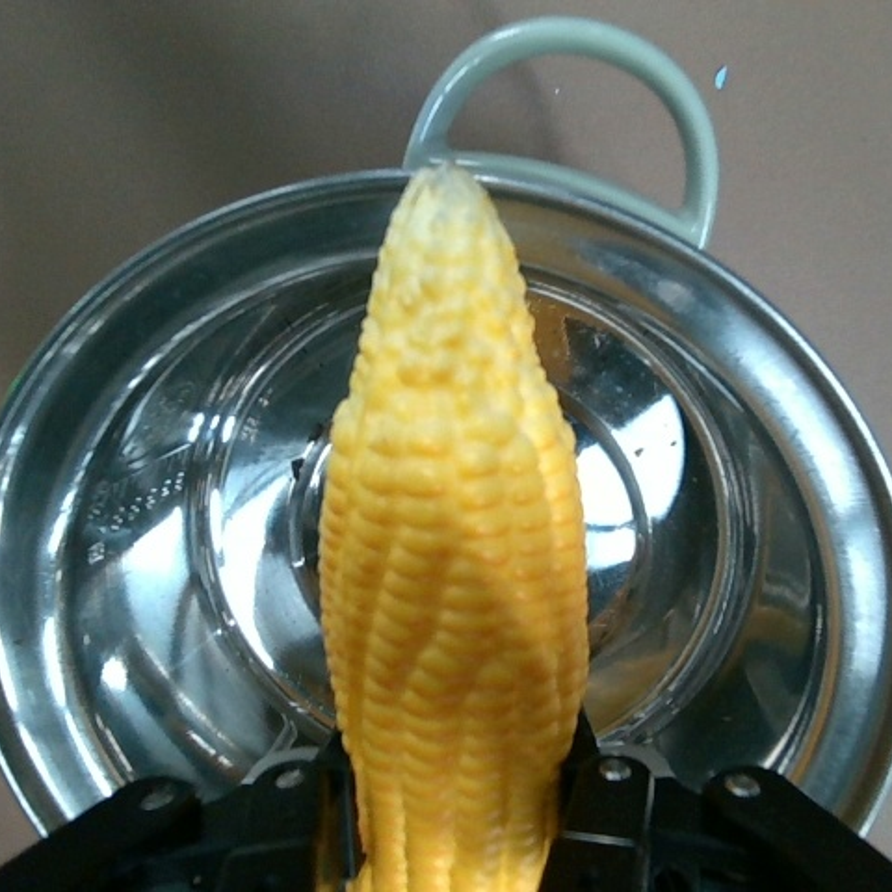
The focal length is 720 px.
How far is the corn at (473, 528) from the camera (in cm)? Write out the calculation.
Physical span ≈ 4.1 cm
Edge pixels: (320, 528), (582, 528)
Span in pixels = 582 − 320 = 262 px
Depth = focal length × physical span / span in pixels = 720 × 4.1 / 262 = 11.3 cm
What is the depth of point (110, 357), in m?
0.163
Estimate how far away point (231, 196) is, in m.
0.284
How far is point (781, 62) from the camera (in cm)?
26.7
